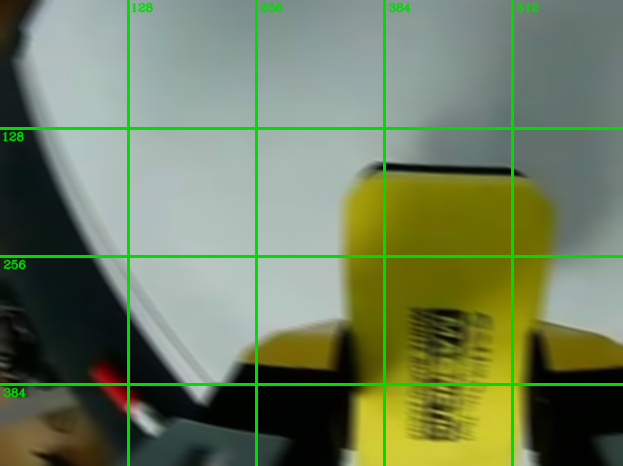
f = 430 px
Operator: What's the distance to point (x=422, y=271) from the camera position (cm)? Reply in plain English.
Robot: 9.4 centimetres from the camera.
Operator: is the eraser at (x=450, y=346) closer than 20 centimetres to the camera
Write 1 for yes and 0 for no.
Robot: 1
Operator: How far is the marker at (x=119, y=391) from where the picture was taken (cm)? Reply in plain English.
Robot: Its depth is about 25.0 centimetres.
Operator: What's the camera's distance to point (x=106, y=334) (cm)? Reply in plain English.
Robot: The camera is 25.9 centimetres from point (x=106, y=334).
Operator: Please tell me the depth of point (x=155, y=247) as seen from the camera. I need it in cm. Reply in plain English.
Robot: Close to 22.9 centimetres.
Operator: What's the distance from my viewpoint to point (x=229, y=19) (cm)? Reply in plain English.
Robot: The depth is 20.6 centimetres.
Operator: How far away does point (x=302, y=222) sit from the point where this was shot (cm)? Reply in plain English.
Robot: Roughly 19.2 centimetres from the viewpoint.
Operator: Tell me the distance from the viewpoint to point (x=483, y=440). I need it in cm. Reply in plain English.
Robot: The camera is 9.9 centimetres from point (x=483, y=440).
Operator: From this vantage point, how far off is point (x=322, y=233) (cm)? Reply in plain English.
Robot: Depth: 18.8 centimetres.
